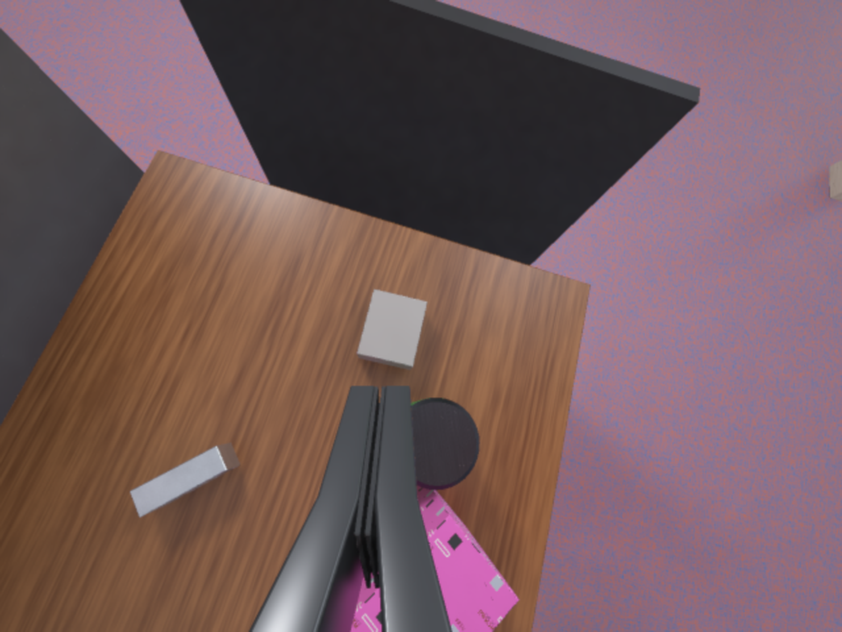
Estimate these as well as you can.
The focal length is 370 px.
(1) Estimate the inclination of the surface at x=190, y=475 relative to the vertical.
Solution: 90 degrees
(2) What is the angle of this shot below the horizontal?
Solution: 75 degrees
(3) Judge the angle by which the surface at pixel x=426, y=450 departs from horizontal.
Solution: 0 degrees
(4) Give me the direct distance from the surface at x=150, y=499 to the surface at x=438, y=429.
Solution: 273 millimetres
